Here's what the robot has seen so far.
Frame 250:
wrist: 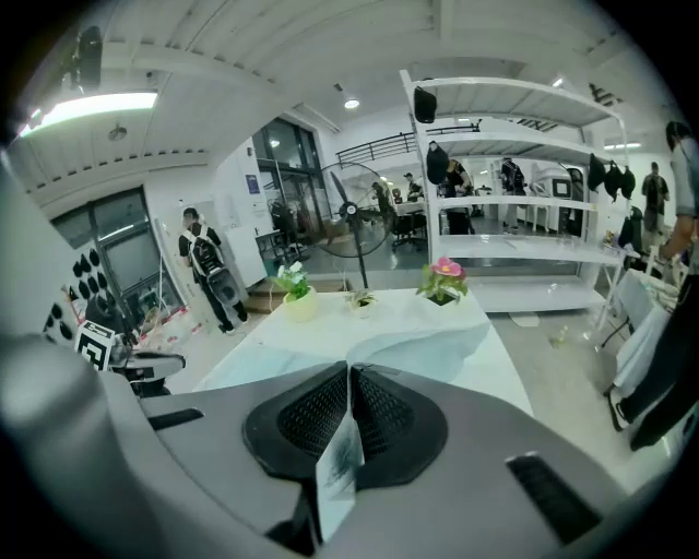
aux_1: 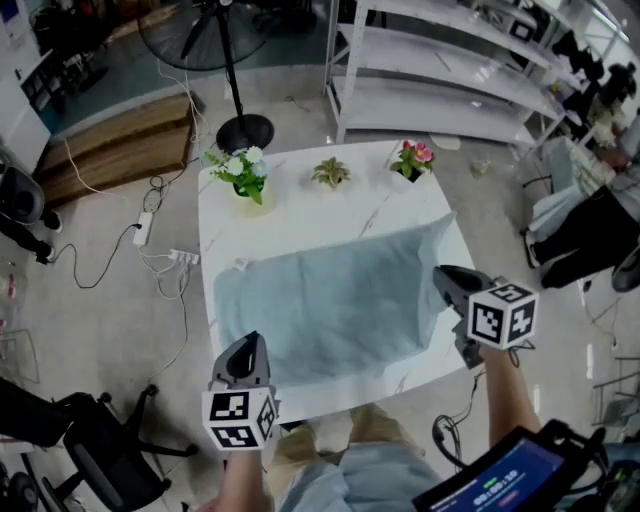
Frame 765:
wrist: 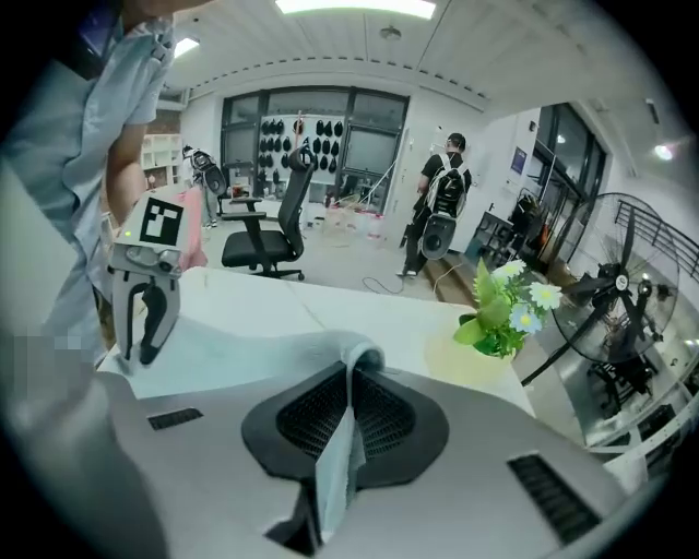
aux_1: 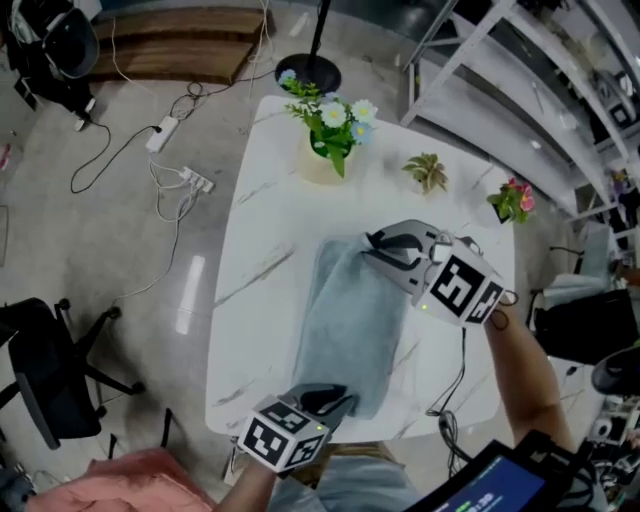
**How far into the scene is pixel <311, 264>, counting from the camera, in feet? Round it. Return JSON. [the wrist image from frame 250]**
{"answer_ft": 10}

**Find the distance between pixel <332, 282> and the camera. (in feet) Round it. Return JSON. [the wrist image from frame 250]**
{"answer_ft": 7}

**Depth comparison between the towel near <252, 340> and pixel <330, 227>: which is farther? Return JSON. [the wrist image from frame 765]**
{"answer": "pixel <330, 227>"}

